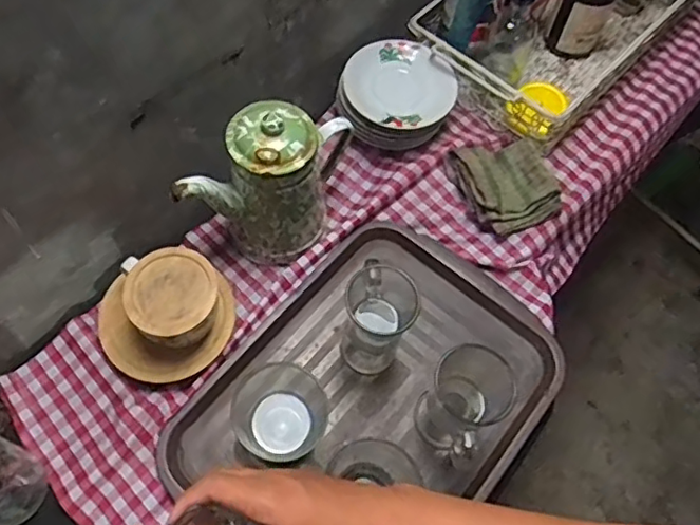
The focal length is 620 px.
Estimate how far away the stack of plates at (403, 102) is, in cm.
85.8
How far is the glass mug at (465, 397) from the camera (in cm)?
66.1
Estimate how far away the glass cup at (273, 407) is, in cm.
65.7
